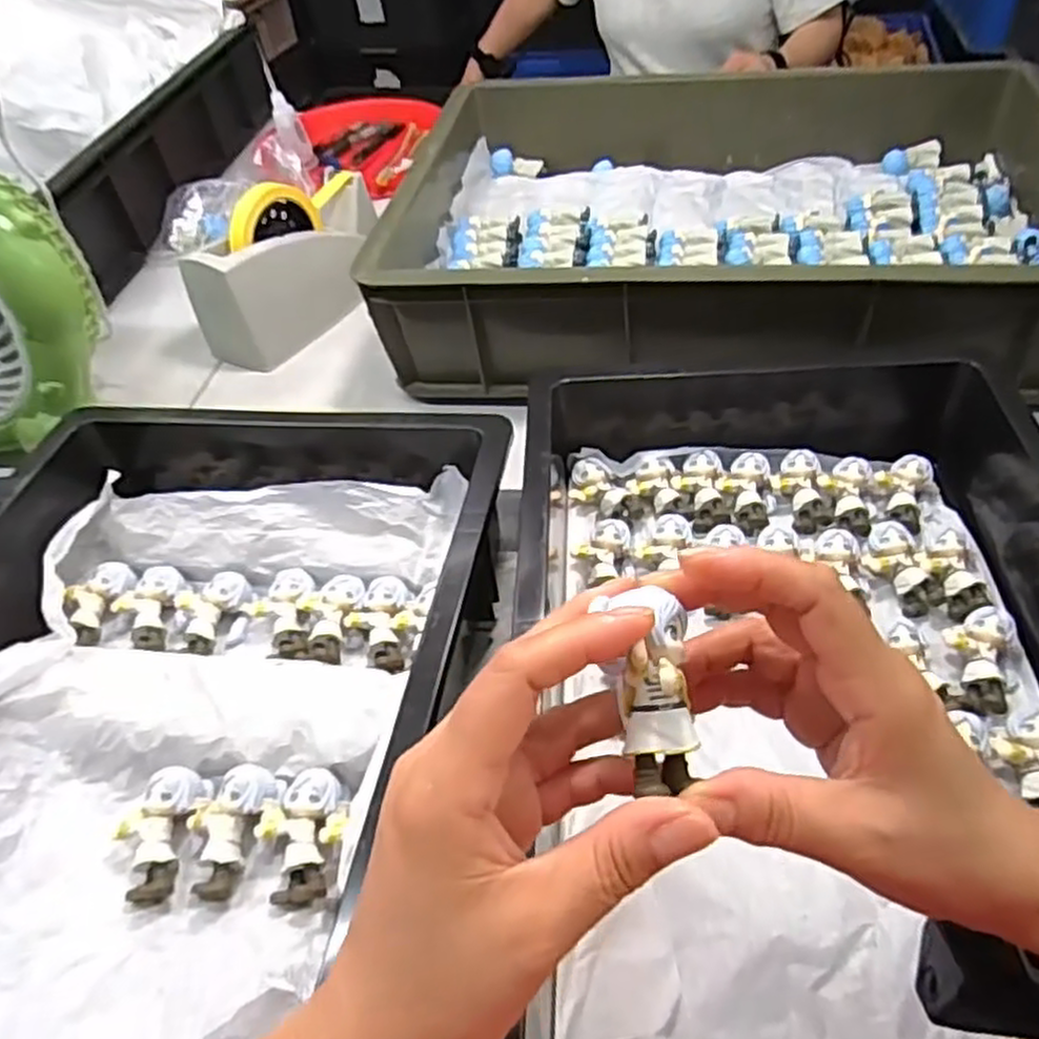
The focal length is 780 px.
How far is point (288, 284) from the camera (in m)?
0.670
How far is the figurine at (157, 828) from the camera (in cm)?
38.7
